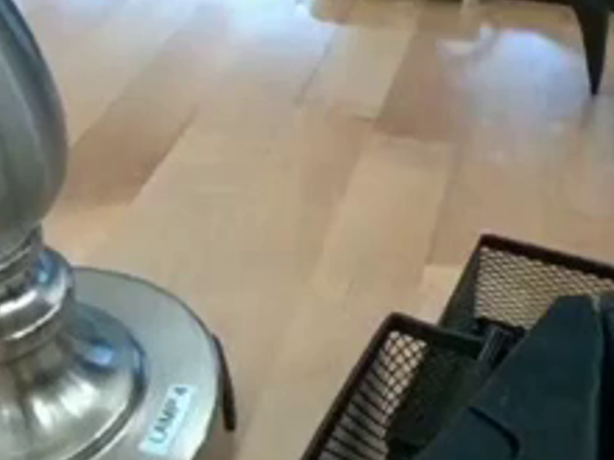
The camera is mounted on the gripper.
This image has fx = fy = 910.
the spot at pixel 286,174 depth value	46.3 centimeters
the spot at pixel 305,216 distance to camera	43.6 centimeters
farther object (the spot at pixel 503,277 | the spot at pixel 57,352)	the spot at pixel 503,277
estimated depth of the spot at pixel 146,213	43.9 centimeters
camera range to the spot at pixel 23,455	28.0 centimeters
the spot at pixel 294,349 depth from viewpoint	36.9 centimeters
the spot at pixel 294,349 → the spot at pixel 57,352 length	10.7 centimeters
